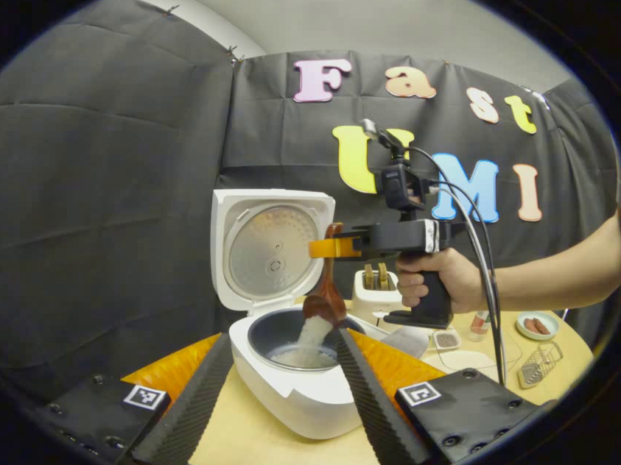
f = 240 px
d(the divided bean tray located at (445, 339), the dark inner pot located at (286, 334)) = 49.6 centimeters
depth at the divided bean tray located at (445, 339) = 55.9 centimeters
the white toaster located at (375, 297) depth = 57.2 centimeters
